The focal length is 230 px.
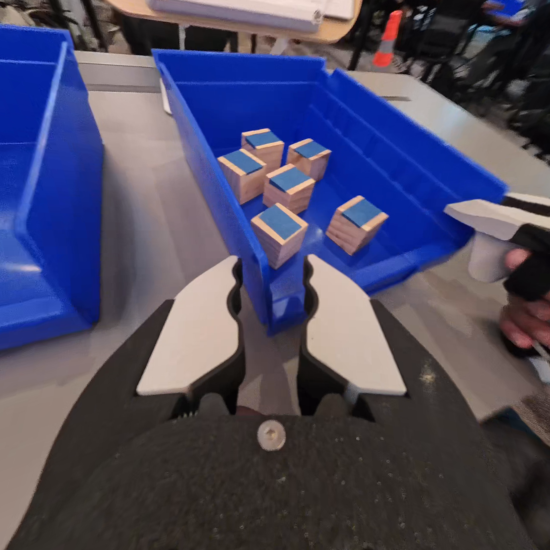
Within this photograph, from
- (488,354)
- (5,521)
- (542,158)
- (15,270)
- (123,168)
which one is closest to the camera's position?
(5,521)

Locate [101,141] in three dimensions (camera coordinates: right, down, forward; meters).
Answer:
(-0.220, -0.170, 0.293)

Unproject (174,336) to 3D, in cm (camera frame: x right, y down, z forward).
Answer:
(-3.3, 2.1, 7.7)

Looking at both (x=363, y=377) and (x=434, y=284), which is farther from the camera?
(x=434, y=284)

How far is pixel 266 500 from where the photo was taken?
4.1 centimetres

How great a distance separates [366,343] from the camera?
0.244ft

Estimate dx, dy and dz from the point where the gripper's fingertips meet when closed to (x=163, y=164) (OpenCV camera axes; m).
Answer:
(-0.143, -0.134, 0.155)

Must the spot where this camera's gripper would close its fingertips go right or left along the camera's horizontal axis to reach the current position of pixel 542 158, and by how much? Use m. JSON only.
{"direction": "right", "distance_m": 1.844}

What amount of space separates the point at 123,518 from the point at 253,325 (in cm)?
15.8

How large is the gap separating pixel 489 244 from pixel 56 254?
0.962 feet

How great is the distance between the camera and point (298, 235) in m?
0.213

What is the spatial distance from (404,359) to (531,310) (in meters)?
0.208

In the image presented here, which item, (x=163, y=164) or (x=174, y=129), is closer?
(x=163, y=164)

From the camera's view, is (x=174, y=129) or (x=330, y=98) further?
(x=174, y=129)

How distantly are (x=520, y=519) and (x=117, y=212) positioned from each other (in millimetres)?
460

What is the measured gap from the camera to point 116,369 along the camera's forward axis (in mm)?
66

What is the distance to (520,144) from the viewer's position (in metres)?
2.363

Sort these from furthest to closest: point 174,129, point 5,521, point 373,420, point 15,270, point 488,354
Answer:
point 174,129 → point 488,354 → point 15,270 → point 5,521 → point 373,420

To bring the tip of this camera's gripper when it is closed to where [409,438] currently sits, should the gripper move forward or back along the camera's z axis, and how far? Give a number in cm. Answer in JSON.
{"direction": "back", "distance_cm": 9.1}

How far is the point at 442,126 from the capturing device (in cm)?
50.3

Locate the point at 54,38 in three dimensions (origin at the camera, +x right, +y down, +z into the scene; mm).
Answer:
(-217, -233, 228)

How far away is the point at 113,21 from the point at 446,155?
14.042ft

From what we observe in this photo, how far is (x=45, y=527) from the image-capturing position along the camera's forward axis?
0.041m

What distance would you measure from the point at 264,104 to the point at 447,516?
0.383 metres

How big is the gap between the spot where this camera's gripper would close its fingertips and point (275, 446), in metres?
0.104

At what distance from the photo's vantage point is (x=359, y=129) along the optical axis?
0.902 feet

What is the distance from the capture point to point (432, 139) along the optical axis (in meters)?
0.212
